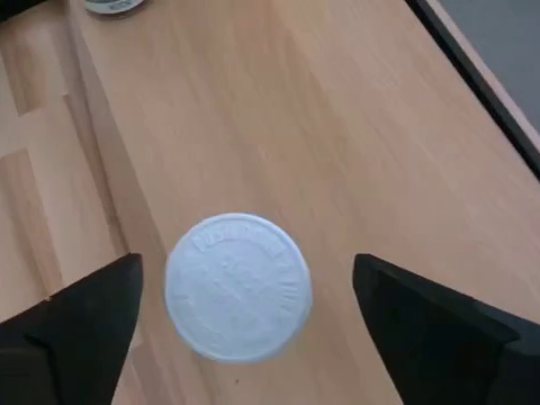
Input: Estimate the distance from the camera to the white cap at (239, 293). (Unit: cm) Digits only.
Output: 10.5
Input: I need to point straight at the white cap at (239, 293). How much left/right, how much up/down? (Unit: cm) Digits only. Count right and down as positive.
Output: (-0.4, +0.5)
